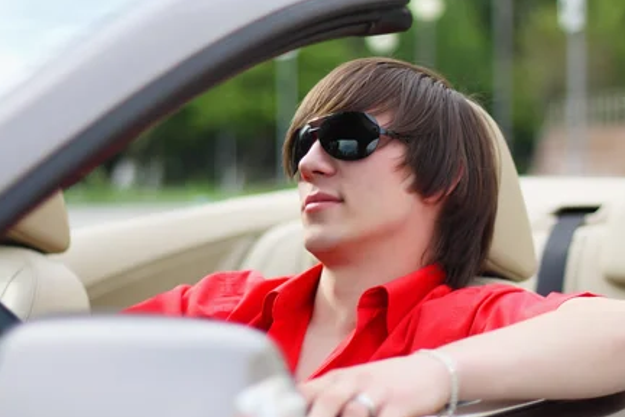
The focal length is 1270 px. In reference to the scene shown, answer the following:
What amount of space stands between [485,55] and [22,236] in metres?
47.3

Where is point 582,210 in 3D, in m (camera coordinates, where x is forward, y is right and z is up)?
(3.51, 0.75, -0.01)

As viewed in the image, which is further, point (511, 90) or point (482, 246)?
point (511, 90)

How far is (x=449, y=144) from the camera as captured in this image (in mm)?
2204

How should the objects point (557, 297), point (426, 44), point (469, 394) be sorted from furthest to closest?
point (426, 44), point (557, 297), point (469, 394)

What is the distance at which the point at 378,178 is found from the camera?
2113 mm

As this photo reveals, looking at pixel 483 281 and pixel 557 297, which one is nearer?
pixel 557 297

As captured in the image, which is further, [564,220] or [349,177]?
[564,220]

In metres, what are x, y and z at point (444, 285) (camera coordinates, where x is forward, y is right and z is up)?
(2.22, 0.23, -0.14)

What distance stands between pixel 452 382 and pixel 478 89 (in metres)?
1.17

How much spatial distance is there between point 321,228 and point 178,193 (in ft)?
134

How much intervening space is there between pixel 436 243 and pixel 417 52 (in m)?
41.4

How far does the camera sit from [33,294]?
9.58 ft

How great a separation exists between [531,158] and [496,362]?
52.5 metres

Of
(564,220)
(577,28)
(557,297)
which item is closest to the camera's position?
(557,297)

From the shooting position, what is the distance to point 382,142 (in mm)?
2125

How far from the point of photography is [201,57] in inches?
49.8

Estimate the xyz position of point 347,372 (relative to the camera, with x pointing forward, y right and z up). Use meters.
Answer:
(1.51, 0.04, -0.20)

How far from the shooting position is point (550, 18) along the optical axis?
4335 centimetres

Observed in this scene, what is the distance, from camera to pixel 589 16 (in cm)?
4123

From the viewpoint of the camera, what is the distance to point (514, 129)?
53.1 meters

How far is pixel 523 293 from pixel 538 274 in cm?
125

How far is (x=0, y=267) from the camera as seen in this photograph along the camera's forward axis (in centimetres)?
288
